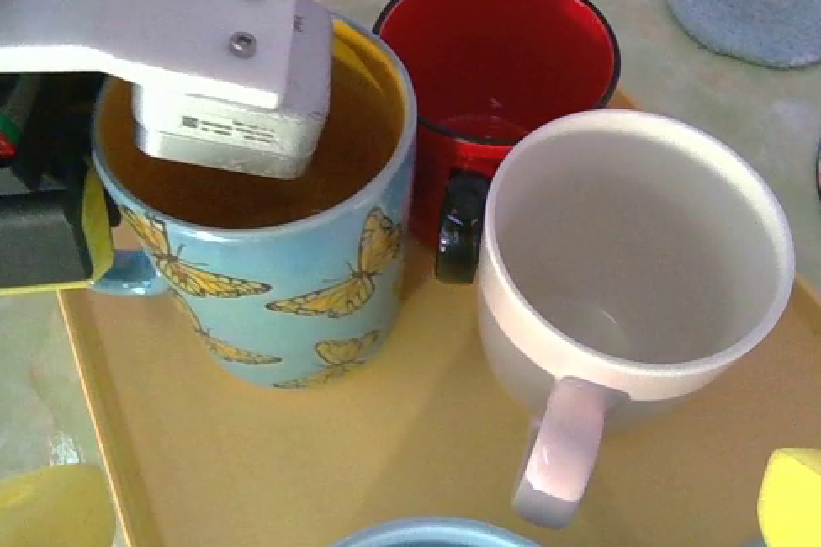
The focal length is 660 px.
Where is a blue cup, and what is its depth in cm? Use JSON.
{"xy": [281, 271], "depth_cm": 16.9}
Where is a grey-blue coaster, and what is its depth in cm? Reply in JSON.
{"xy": [757, 2], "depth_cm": 37.2}
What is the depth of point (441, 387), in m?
0.253
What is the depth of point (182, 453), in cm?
23.8
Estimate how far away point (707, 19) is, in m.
0.365
